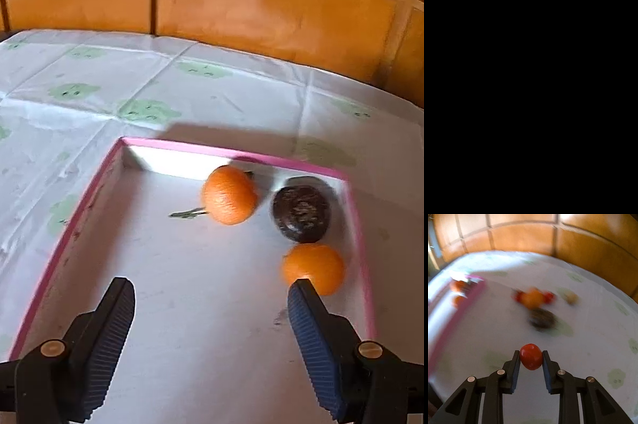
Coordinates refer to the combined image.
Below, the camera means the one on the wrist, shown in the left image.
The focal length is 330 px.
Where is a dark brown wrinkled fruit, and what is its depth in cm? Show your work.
Pixel: (301, 213)
Opposite edges: (272, 214), (330, 214)
Apparent size = 330 - 272 = 58 px
Real size: about 4.1 cm
Distance from the camera = focal length * real size / apparent size = 330 * 4.1 / 58 = 23.3 cm
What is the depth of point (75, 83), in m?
0.365
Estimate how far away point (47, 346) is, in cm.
7.2
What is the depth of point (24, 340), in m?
0.142
